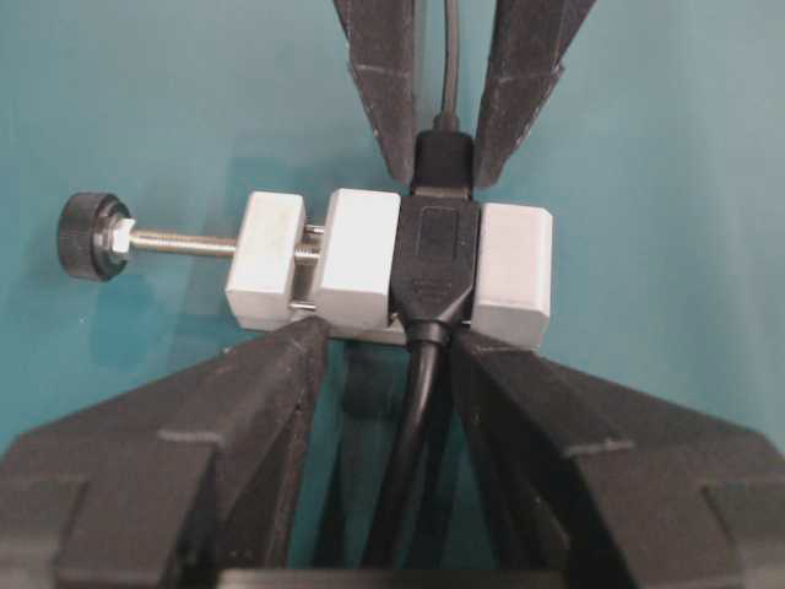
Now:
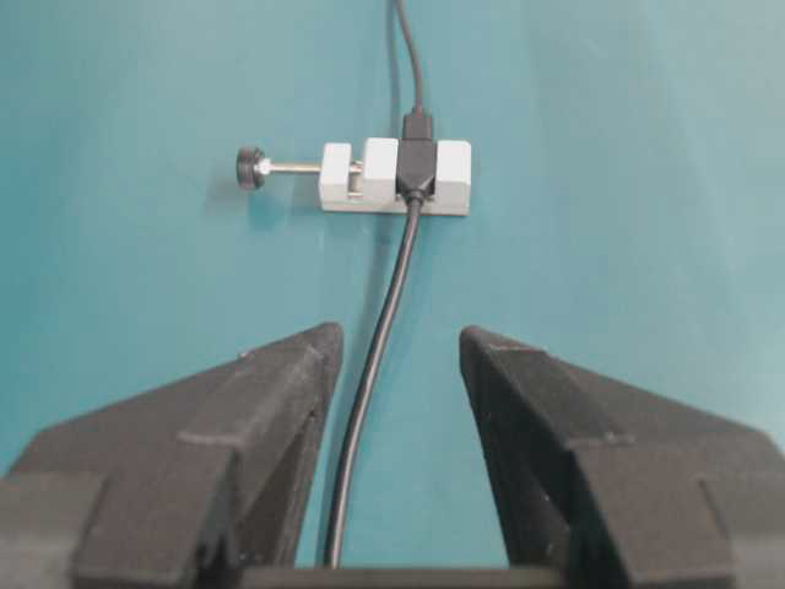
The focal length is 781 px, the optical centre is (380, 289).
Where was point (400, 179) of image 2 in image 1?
[398, 293]
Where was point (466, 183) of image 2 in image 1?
[540, 311]
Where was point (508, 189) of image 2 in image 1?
[614, 294]
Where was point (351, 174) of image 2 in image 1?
[298, 267]
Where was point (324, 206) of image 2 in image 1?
[242, 322]
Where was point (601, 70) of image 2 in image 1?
[782, 48]
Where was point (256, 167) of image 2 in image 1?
[101, 239]
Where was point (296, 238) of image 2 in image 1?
hidden
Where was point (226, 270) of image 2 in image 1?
hidden
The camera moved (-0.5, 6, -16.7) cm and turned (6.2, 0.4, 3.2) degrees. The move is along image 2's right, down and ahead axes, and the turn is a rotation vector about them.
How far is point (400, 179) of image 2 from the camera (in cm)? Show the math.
Match in image 1: (398, 293)
Lens distortion: small
With the camera's turn undone = (398, 293) rotated by (-6.2, -0.4, -3.2) degrees = (395, 377)
Shift in y = 377 - 179 = 198 px
Pixels from centre = 377 - 289 = 88 px
Depth = (focal length · move down - pixels from centre · move ahead) / shift = (781 · 6 - 88 · (-16.7)) / 198 = (4686 - (-1469.6)) / 198 = 6155.6 / 198 = 31.1 cm
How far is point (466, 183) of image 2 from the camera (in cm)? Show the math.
Match in image 1: (540, 311)
Lens distortion: small
With the camera's turn undone = (540, 311) rotated by (-6.2, -0.4, -3.2) degrees = (539, 387)
Shift in y = 387 - 183 = 204 px
Pixels from centre = 387 - 289 = 98 px
Depth = (focal length · move down - pixels from centre · move ahead) / shift = (781 · 6 - 98 · (-16.7)) / 204 = (4686 - (-1636.6)) / 204 = 6322.6 / 204 = 31.0 cm
